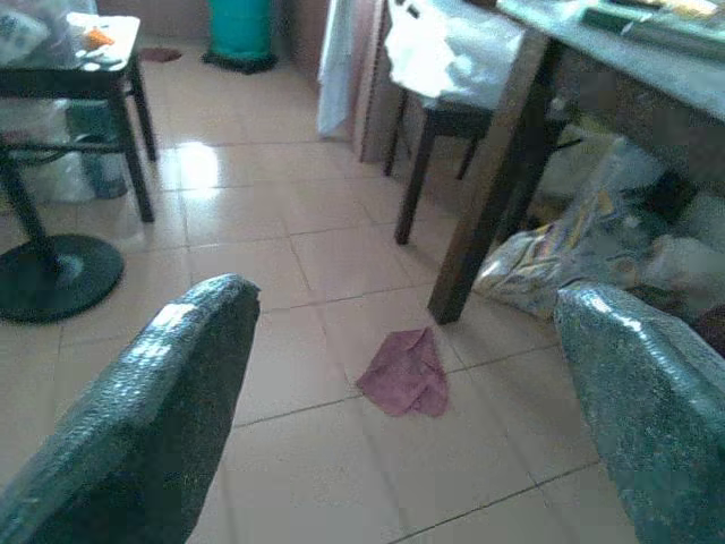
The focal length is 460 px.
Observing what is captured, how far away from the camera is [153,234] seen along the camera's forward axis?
4.170 feet

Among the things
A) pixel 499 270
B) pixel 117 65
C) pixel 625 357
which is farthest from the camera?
pixel 499 270

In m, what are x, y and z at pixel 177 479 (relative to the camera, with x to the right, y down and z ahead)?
(-0.028, 0.032, 0.068)

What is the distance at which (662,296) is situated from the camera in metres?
1.099

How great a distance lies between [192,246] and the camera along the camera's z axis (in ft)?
4.130

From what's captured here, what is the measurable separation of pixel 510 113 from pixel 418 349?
56.7 centimetres

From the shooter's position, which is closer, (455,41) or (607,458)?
(607,458)

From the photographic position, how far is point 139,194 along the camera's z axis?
1.240 m

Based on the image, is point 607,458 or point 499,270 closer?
point 607,458

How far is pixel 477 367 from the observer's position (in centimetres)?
110.1

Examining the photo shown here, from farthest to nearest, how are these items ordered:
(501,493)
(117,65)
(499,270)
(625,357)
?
(499,270) > (117,65) > (501,493) > (625,357)

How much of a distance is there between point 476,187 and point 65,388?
0.924 meters

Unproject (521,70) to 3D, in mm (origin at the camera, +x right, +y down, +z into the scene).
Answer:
(270, -335, 788)

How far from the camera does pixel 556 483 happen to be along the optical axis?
922 mm

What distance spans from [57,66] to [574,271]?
126.5cm

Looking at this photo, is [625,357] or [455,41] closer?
[625,357]

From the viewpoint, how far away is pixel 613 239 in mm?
1127

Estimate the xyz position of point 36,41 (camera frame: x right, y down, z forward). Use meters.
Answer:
(-0.669, -0.458, 0.940)

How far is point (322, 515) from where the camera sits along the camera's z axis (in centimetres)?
82.5

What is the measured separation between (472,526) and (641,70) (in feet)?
2.576

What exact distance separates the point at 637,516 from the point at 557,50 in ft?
2.623

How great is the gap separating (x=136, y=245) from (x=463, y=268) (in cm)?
85.8

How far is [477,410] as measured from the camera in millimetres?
1015
